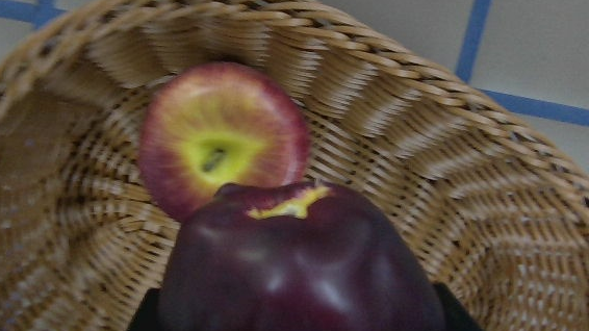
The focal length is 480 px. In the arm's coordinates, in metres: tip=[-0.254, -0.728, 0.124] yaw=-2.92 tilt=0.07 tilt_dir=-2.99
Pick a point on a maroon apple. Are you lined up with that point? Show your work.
Maroon apple: at (304, 296)
Where the gripper would land: (293, 303)
Error right in the picture ≈ -0.001 m
Error up in the picture ≈ 0.015 m
Picture right, in the arm's axes = (cos(yaw), sin(yaw)) = (cos(-2.92), sin(-2.92)) = (-0.976, -0.220)
Picture up, in the arm's axes = (-sin(yaw), cos(yaw)) = (0.220, -0.976)
Move = error right * picture right + error up * picture up = -0.001 * (-0.976, -0.220) + 0.015 * (0.220, -0.976) = (0.004, -0.014) m
Goal = tip + move = (-0.254, -0.728) + (0.004, -0.014) = (-0.250, -0.742) m
Distance to move = sqrt(0.004^2 + (-0.014)^2) = 0.015 m
Lined up (within 0.02 m)? 0.015 < 0.02, so yes
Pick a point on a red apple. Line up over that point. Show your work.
Red apple: at (222, 139)
Where the gripper would land: (293, 303)
Error right in the picture ≈ -0.023 m
Error up in the picture ≈ 0.049 m
Picture right, in the arm's axes = (cos(yaw), sin(yaw)) = (cos(-2.92), sin(-2.92)) = (-0.976, -0.220)
Picture up, in the arm's axes = (-sin(yaw), cos(yaw)) = (0.220, -0.976)
Move = error right * picture right + error up * picture up = -0.023 * (-0.976, -0.220) + 0.049 * (0.220, -0.976) = (0.033, -0.043) m
Goal = tip + move = (-0.254, -0.728) + (0.033, -0.043) = (-0.221, -0.771) m
Distance to move = sqrt(0.033^2 + (-0.043)^2) = 0.054 m
Lined up before moving (within 0.02 m)? 0.054 >= 0.02, so no
